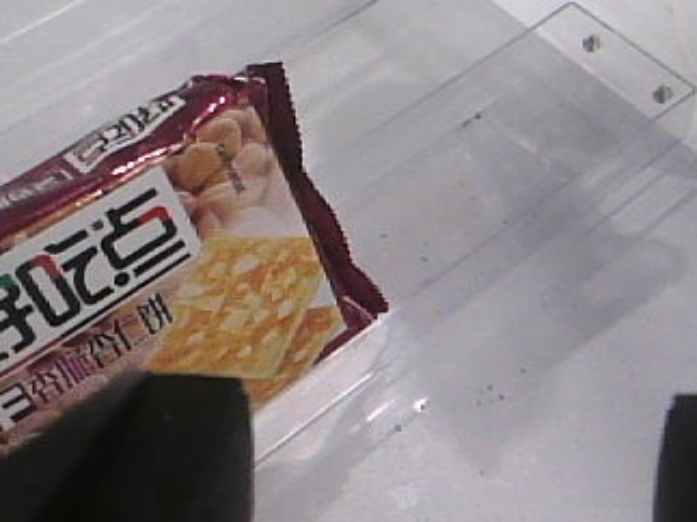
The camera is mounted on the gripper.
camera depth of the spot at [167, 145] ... 0.326 m
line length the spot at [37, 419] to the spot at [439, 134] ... 0.227 m
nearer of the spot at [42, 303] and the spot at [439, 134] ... the spot at [42, 303]
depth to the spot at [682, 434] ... 0.101 m
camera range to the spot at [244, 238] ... 0.351 m
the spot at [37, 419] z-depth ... 0.336 m
